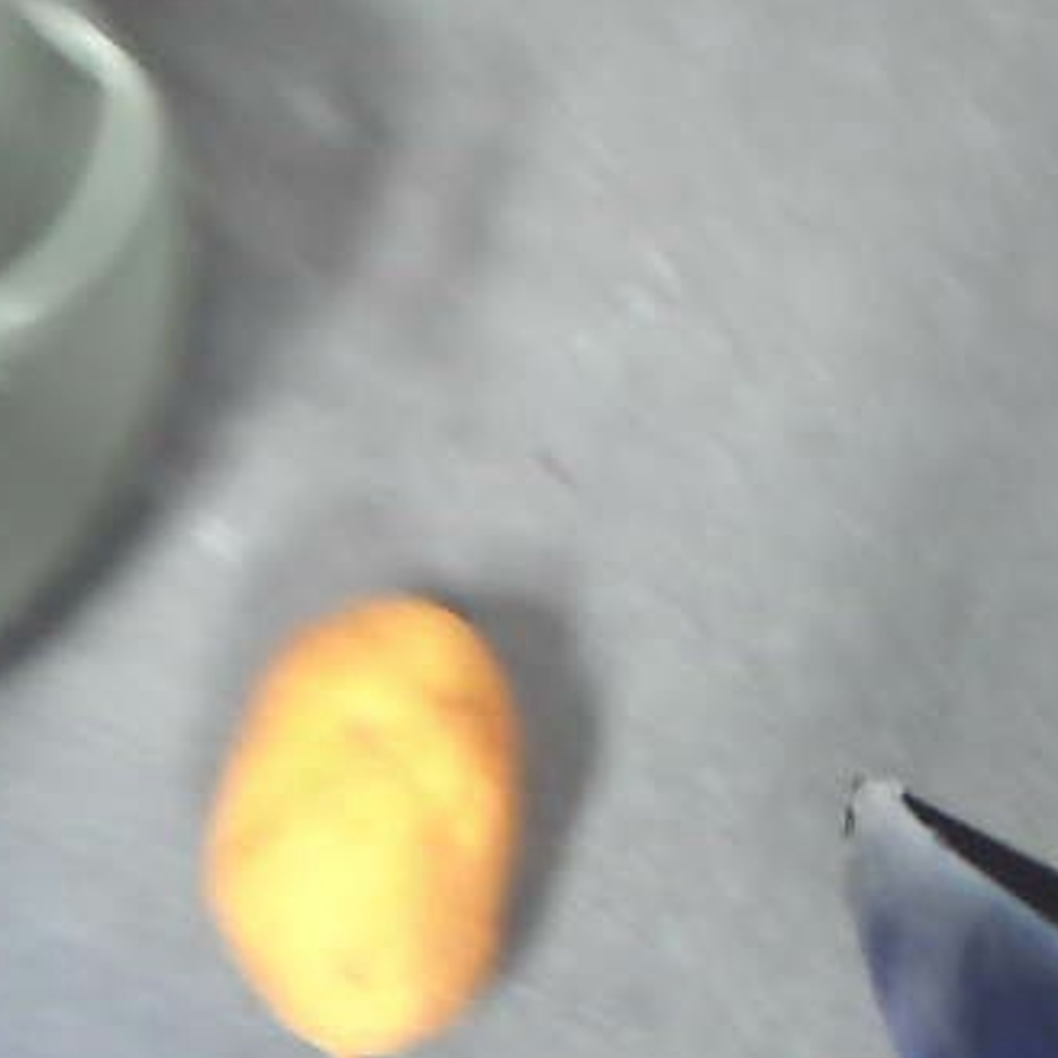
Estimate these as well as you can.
(1) In this image, is the potato narrower than 4 cm?
Solution: no
(2) how long the potato in real life
No need to be exact.
Solution: 9 cm
(3) What's the depth to the potato? No need to be exact.
Solution: 29 cm
